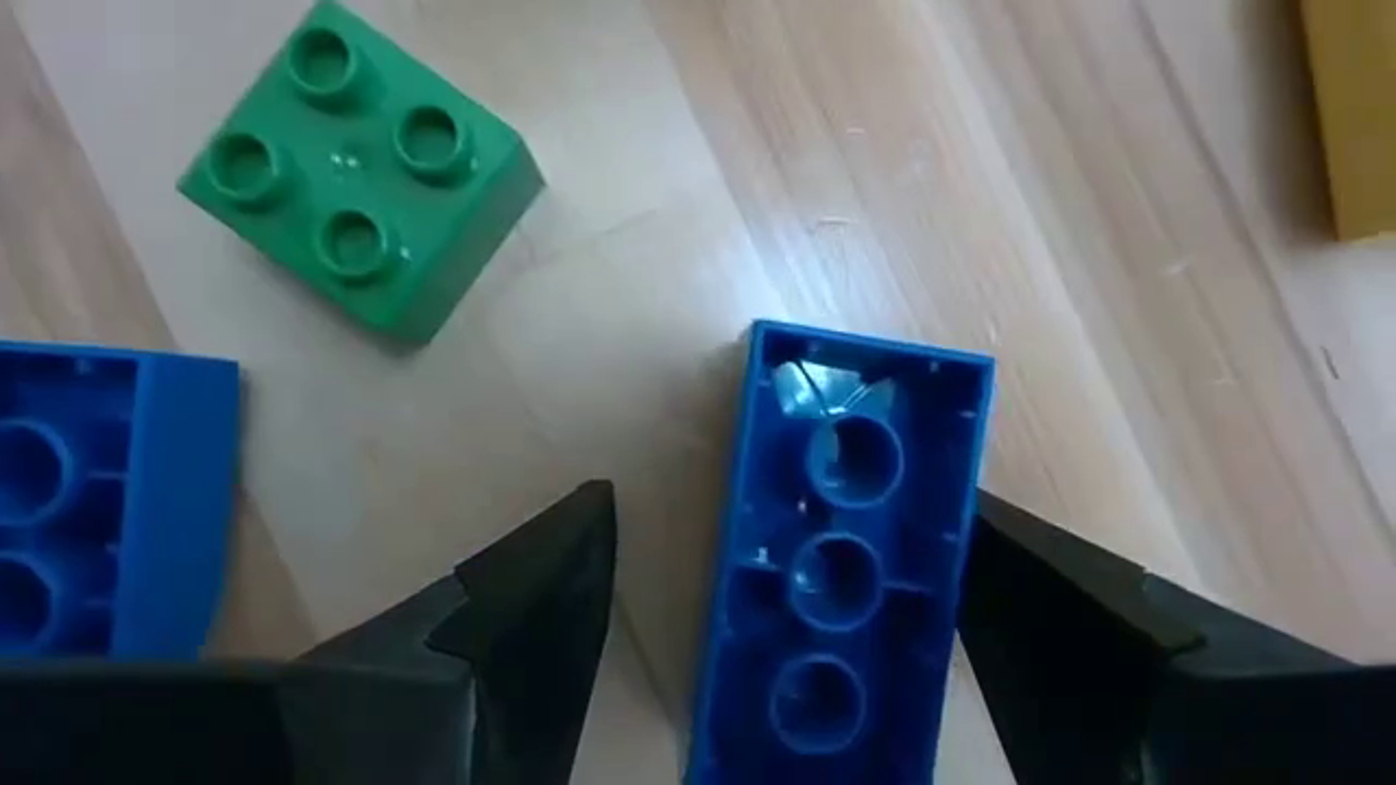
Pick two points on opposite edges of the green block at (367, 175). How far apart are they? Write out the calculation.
Real span ≈ 2.9 cm
Edges: (295, 273), (441, 78)
Span in pixels = √((441 - 295)² + (273 - 78)²) = 244 px
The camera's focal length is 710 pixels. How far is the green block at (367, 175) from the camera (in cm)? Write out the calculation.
Depth = focal length × real span / span in pixels = 710 × 2.9 / 244 = 8.4 cm
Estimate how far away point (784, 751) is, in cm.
8.5
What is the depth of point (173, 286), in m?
0.10
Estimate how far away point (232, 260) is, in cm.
10.2
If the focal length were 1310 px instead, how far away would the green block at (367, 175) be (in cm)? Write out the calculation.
Depth = focal length × real span / span in pixels = 1310 × 2.9 / 244 = 15.6 cm
